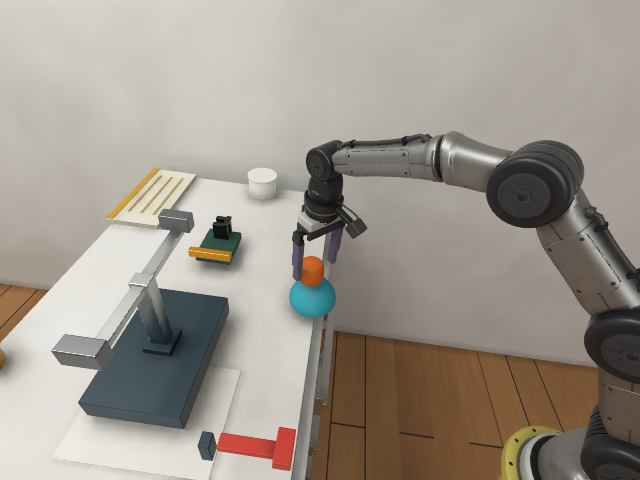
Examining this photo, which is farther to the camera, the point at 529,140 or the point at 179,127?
the point at 179,127

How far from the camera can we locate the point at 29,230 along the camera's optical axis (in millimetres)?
1503

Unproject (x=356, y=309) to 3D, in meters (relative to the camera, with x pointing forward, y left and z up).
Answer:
(1.617, -0.171, -0.325)

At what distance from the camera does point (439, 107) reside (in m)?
1.004

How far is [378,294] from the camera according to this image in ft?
5.041

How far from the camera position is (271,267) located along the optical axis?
0.867m

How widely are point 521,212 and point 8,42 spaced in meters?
1.408

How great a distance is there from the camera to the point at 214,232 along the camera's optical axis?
2.817 ft

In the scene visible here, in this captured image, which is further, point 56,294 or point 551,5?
point 551,5

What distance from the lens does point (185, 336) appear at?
0.631 metres

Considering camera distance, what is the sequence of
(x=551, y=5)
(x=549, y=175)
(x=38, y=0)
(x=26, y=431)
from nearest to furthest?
(x=549, y=175) → (x=26, y=431) → (x=551, y=5) → (x=38, y=0)

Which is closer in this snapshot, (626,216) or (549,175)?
(549,175)

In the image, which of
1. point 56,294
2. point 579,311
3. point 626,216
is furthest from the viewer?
point 579,311

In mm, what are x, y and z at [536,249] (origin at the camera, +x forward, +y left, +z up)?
(1292, -809, -35)

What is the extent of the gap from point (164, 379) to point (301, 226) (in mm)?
340

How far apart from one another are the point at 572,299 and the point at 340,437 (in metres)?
1.106

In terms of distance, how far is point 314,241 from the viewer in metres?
0.959

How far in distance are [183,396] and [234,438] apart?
0.137m

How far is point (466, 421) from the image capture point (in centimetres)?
145.2

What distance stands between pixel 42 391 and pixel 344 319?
124.0 centimetres

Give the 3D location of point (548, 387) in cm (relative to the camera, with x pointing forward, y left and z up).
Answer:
(160.6, -106.1, -68.5)

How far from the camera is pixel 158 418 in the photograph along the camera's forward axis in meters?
0.535

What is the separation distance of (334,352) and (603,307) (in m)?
1.390
